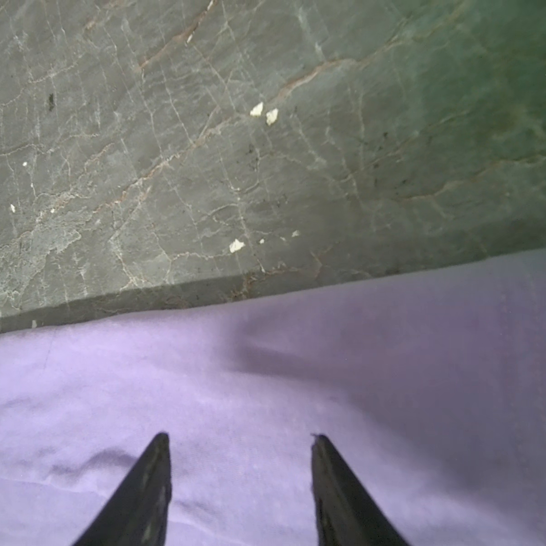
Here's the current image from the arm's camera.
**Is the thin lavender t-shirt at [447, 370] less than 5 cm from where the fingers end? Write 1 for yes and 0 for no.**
0

